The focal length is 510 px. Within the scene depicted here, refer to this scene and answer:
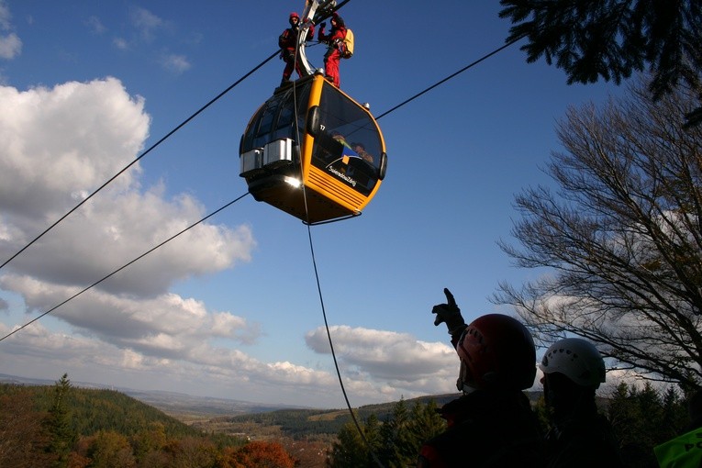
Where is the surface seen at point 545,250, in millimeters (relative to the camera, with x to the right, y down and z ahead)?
(4262, 352, 11219)

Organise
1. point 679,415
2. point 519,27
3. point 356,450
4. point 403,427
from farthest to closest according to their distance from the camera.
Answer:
point 356,450
point 403,427
point 679,415
point 519,27

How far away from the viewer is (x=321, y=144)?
24.5 feet

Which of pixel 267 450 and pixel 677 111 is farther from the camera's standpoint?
pixel 267 450

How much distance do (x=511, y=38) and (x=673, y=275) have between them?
24.5 feet

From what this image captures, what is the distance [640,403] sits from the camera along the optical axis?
31188mm

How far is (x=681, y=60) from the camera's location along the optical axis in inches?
167

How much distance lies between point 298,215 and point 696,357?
784 centimetres

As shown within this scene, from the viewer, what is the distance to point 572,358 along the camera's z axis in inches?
108

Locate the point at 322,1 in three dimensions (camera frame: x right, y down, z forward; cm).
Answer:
(-50, -407, 897)

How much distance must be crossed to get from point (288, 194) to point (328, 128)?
3.75 ft

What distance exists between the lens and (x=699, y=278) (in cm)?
920

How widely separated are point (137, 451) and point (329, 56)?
85.6 metres

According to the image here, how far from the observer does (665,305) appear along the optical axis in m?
9.78

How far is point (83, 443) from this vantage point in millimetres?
74875

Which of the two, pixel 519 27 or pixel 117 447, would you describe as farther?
pixel 117 447

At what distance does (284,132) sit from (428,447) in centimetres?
642

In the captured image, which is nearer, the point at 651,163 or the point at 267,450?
the point at 651,163

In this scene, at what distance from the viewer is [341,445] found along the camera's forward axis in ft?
179

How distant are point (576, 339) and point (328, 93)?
5800 mm

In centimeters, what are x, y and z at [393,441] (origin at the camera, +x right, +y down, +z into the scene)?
(381, 1877, 4625)

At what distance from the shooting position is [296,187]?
731 centimetres

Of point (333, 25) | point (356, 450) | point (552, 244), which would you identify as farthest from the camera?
point (356, 450)
